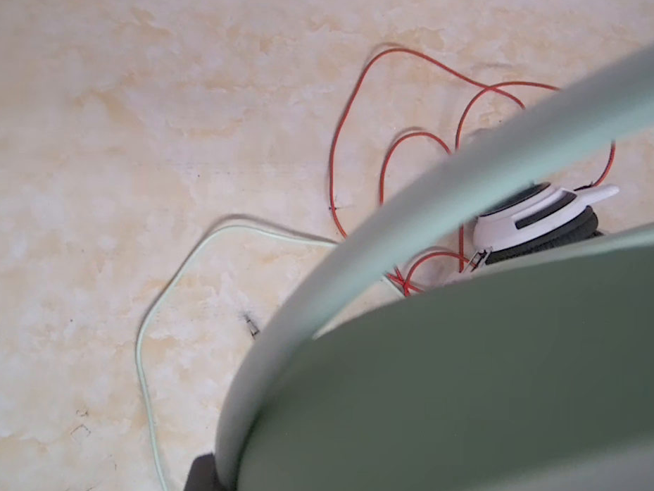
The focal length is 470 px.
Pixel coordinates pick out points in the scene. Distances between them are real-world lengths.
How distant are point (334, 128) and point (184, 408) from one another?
30.2 cm

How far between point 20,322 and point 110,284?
3.22 inches

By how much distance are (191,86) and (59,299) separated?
0.24 meters

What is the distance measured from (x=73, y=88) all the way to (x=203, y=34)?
147 millimetres

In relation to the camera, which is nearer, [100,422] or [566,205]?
[100,422]

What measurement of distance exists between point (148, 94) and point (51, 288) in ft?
0.66

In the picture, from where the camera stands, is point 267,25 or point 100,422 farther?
point 267,25

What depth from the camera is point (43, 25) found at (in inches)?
16.51

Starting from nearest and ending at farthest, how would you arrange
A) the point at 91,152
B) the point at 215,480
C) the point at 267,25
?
the point at 215,480 < the point at 91,152 < the point at 267,25

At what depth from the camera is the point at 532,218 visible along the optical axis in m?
0.47

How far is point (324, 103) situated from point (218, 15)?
14.6 cm

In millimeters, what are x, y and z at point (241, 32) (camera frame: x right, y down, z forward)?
(-94, -218, 494)

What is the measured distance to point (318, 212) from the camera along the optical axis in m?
0.49

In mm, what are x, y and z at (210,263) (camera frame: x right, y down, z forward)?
(-114, 16, 441)

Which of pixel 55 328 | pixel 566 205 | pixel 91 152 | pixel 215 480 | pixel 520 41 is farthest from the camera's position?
pixel 520 41

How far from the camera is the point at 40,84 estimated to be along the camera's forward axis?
409 mm

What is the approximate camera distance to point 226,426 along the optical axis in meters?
0.09

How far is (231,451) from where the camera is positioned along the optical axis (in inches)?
3.39

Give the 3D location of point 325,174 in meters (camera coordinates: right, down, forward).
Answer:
(-0.006, -0.070, 0.499)

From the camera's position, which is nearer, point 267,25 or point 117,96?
point 117,96

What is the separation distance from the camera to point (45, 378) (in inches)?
14.71

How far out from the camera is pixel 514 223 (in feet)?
1.54

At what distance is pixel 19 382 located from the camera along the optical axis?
0.37m
